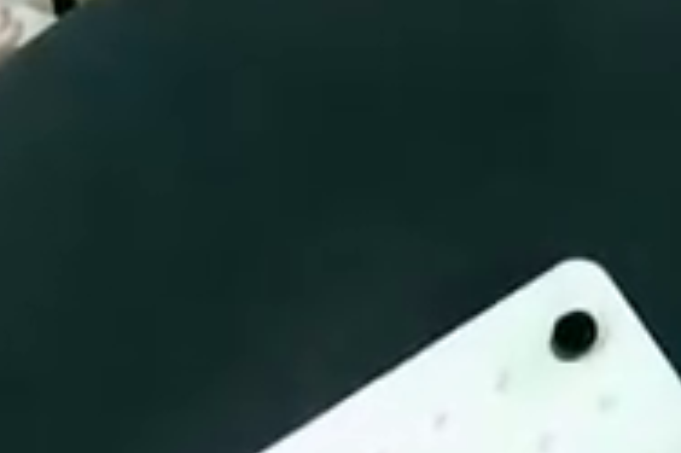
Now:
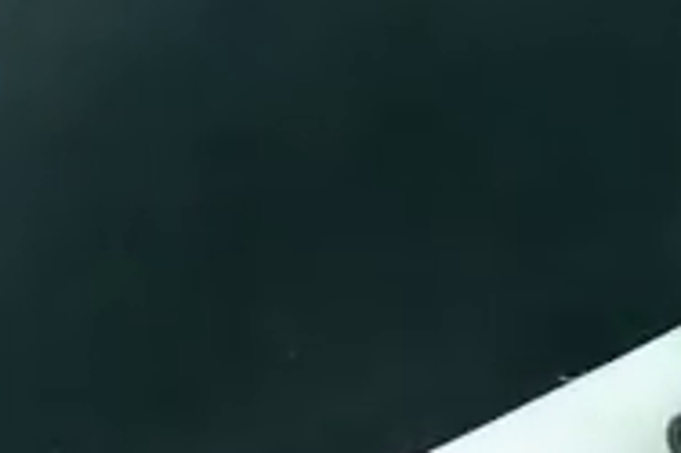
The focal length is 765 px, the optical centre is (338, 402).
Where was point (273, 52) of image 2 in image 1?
[236, 107]
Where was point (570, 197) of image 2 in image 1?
[462, 189]
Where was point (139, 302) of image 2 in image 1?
[156, 299]
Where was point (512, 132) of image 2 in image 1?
[416, 148]
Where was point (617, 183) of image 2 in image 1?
[495, 174]
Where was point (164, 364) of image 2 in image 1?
[181, 341]
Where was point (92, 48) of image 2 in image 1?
[94, 114]
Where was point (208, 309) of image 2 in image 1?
[209, 298]
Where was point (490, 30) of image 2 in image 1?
[395, 74]
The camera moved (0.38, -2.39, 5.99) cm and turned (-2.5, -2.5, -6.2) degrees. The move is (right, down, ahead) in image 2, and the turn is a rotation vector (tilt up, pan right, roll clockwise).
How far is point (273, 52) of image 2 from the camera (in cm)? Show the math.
Match in image 1: (236, 107)
Lens distortion: too large to triangulate
Estimated depth ≈ 17.3 cm
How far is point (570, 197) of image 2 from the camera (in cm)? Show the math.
Match in image 1: (462, 189)
Lens distortion: too large to triangulate
Estimated depth ≈ 15.2 cm
